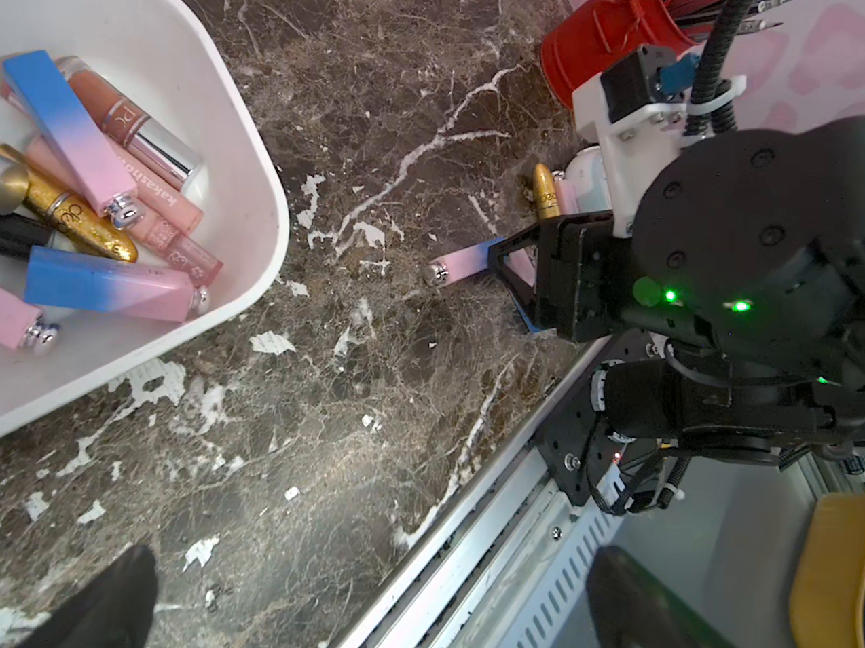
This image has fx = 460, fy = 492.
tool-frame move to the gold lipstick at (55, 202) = 15.0 cm left, 3.3 cm up, 15.3 cm forward
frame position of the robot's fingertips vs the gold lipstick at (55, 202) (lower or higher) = lower
